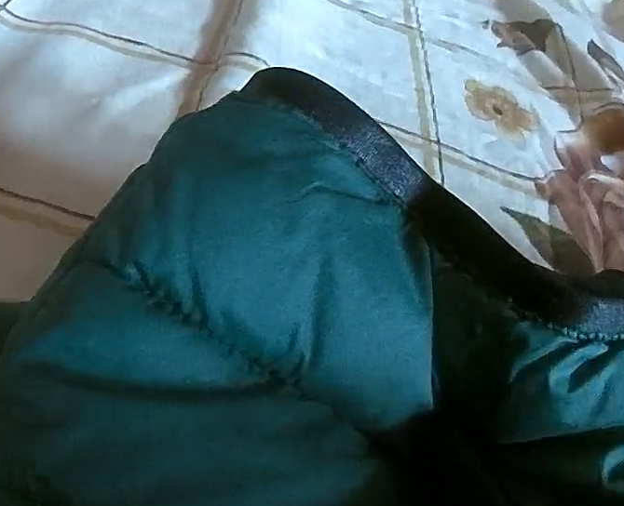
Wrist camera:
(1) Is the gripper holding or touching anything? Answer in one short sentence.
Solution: No gripper is visible in the photo, so I can't tell if it is holding or touching anything.
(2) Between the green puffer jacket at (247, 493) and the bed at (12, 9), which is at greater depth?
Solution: The bed.
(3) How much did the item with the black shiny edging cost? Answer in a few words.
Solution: Can't tell from the photo.
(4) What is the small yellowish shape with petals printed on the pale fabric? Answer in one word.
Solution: Flower
